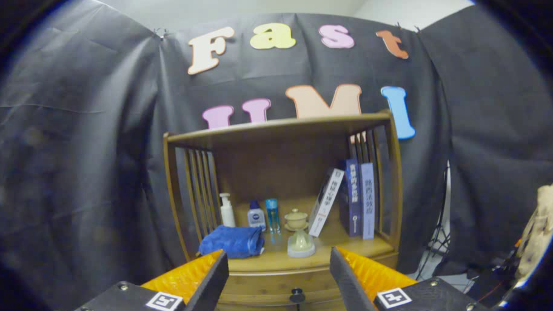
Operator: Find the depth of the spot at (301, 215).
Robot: Its depth is about 66.0 cm.
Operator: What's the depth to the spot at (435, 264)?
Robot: Maybe 85.1 cm.
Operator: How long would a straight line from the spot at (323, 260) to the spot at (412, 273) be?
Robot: 99.0 cm or so.
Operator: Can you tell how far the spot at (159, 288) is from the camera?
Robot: About 6.7 cm from the camera.
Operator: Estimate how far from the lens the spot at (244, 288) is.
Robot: Approximately 39.8 cm.
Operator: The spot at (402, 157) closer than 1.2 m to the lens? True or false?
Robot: true
